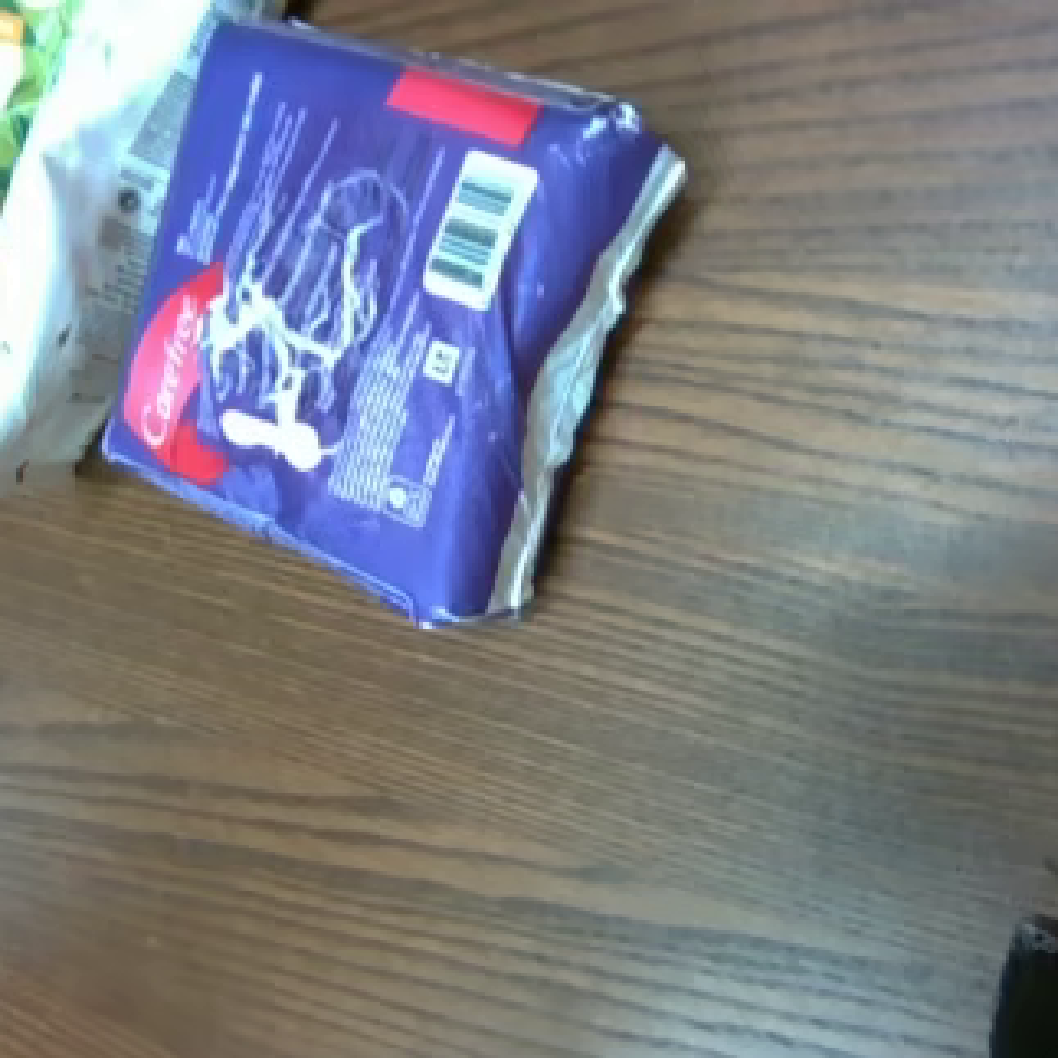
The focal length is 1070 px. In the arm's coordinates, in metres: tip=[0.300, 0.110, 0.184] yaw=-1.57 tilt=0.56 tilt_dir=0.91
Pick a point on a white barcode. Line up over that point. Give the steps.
White barcode: pixel (496, 181)
Spot straight below the gripper: (820, 660)
Offset right in the picture ≈ -0.066 m
Offset up in the picture ≈ 0.111 m
Picture right, in the arm's axes = (cos(yaw), sin(yaw)) = (cos(-1.57), sin(-1.57)) = (0.001, -1.000)
Picture up, in the arm's axes = (-sin(yaw), cos(yaw)) = (1.000, 0.001)
Move = offset right × picture right + offset up × picture up = -0.066 × (0.001, -1.000) + 0.111 × (1.000, 0.001) = (0.111, 0.066) m
New position = tip + move = (0.300, 0.110) + (0.111, 0.066) = (0.411, 0.176) m
Distance to move = √(0.111² + 0.066²) = 0.129 m
Lined up already (within 0.02 m)? 0.129 ≥ 0.02, so no
